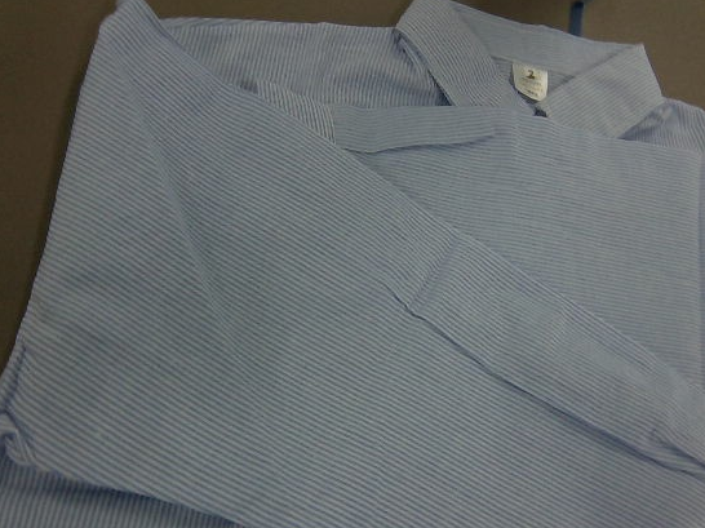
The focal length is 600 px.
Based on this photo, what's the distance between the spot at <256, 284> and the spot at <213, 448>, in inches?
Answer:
3.3 inches
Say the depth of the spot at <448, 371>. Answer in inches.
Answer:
12.5 inches
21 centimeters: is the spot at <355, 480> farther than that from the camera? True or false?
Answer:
True
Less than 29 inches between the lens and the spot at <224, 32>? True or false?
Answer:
True
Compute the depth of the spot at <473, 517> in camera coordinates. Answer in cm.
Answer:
29.3 centimeters
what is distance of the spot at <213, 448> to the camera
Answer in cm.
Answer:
27.9 centimeters
